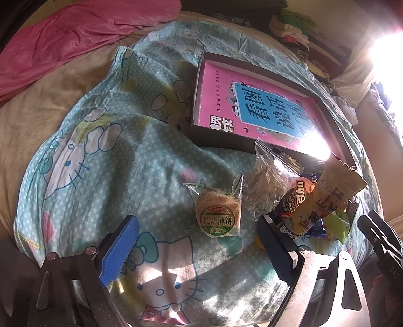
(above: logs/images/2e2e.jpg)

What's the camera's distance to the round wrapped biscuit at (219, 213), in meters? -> 0.114 m
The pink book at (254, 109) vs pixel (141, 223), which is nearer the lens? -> pixel (141, 223)
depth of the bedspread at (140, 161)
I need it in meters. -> 0.135 m
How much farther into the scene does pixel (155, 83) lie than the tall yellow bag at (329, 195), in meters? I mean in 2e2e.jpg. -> 0.119 m
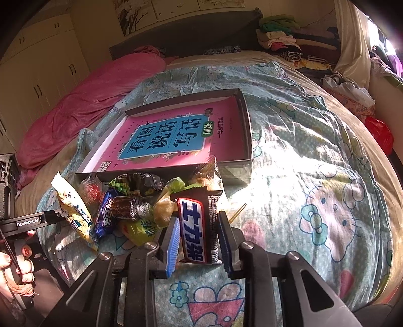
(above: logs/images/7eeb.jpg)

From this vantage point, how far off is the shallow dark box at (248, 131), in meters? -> 0.191 m
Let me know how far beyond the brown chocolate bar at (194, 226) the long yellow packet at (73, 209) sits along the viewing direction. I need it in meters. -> 0.021 m
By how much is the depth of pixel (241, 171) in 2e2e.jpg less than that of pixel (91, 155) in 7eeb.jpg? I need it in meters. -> 0.107 m
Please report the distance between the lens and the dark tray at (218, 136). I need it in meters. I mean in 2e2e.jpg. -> 0.152 m
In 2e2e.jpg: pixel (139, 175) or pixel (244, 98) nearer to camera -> pixel (139, 175)
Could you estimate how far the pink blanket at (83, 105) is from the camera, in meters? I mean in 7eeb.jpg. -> 0.508 m
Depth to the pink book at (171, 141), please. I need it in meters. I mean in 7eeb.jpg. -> 0.255 m
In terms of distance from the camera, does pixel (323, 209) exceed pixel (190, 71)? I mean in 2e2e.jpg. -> no
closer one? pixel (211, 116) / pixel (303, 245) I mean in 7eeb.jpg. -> pixel (303, 245)
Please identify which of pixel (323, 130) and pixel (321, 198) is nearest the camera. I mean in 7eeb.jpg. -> pixel (321, 198)
